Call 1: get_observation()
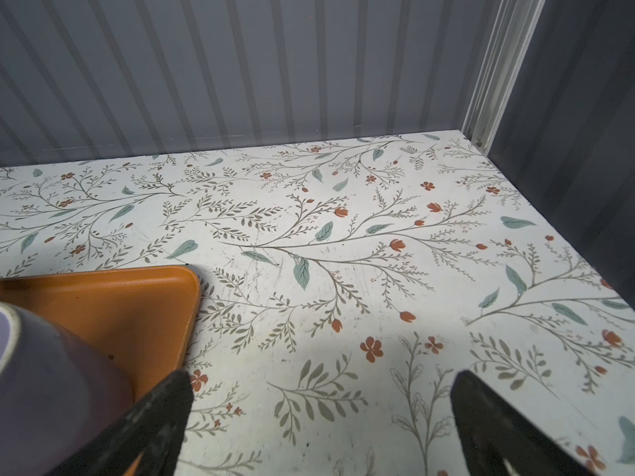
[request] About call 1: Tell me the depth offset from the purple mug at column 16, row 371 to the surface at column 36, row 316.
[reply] About 2.5 cm further away.
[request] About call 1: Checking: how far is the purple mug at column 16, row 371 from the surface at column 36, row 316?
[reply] Close to 3.4 cm.
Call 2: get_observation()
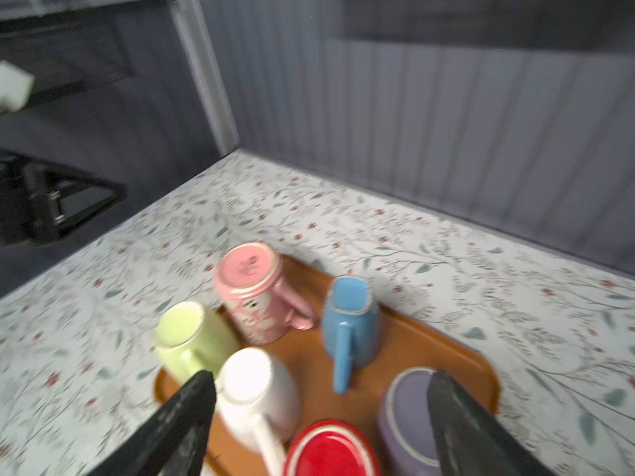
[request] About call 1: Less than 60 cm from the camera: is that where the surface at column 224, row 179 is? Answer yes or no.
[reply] Yes.
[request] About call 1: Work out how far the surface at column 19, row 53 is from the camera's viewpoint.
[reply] About 36.6 cm from the camera.
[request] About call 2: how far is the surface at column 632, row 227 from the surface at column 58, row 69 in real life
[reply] Looks like 101.1 cm.
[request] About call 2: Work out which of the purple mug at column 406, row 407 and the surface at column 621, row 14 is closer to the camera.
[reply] Pretty sure it's the purple mug at column 406, row 407.
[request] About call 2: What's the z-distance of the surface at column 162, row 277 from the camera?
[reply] Maybe 50.2 cm.
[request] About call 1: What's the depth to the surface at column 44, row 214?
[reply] The surface at column 44, row 214 sits about 33.7 cm away.
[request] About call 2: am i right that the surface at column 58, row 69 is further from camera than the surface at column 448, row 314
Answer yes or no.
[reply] Yes.
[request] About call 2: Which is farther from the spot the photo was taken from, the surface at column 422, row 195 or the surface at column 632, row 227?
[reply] It's the surface at column 422, row 195.
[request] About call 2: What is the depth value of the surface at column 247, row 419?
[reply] Roughly 25.1 cm from the viewpoint.
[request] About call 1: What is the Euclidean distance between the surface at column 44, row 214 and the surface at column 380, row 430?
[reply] Approximately 43.8 cm.
